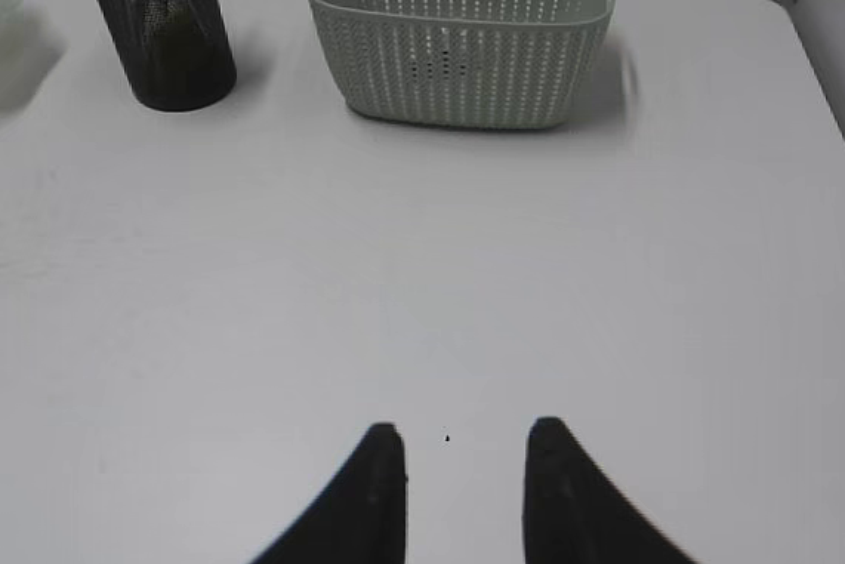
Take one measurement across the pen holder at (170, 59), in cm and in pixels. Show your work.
Real size ≈ 7.0 cm
Edges: (122, 62), (225, 34)
Size in the image = sqrt((225 - 122)^2 + (62 - 34)^2) = 107 px
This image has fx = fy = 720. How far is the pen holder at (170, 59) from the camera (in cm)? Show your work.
Distance = focal length * real size / size in the image = 720 * 7.0 / 107 = 47.1 cm
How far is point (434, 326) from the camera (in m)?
0.405
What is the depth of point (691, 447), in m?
0.365
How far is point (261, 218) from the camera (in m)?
0.452
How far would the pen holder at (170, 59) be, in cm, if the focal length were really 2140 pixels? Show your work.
Distance = focal length * real size / size in the image = 2140 * 7.0 / 107 = 140.0 cm
